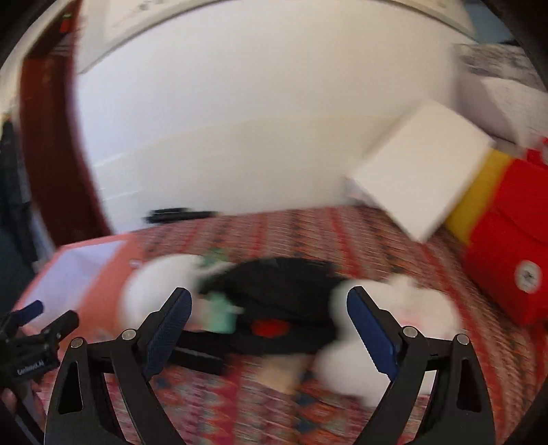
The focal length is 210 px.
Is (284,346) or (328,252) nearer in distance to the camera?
(284,346)

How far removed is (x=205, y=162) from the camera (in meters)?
0.718

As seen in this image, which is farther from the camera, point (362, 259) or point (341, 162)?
point (341, 162)

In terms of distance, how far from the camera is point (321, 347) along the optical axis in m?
0.235

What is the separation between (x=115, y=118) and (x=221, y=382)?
3.224 feet

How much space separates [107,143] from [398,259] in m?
1.151

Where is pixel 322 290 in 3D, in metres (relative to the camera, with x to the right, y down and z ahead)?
(0.066, 0.073, 0.253)

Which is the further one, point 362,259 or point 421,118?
point 421,118

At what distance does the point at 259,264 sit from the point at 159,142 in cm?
68.7

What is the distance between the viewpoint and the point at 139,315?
0.234 meters

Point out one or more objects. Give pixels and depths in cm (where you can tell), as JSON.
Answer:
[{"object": "pink box", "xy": [85, 277]}, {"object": "black plush", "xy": [284, 291], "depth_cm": 26.0}, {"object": "white box", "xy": [421, 170], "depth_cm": 50.3}]

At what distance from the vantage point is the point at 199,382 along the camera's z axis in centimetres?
25.1

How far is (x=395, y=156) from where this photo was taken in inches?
22.39

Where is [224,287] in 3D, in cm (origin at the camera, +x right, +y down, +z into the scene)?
(-6.3, 7.7, 28.6)

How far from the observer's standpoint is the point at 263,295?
26.4 cm

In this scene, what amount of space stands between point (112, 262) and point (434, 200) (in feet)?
2.640

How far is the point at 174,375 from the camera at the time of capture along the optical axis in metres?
0.259

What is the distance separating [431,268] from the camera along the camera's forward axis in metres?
0.382
